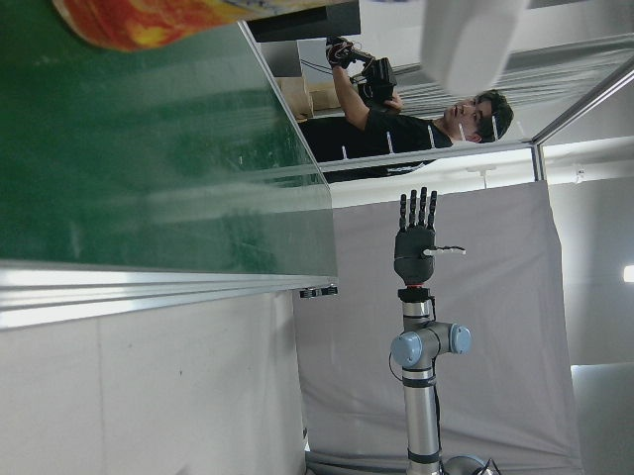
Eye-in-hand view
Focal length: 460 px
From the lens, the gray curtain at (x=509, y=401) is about 1.553 m away.
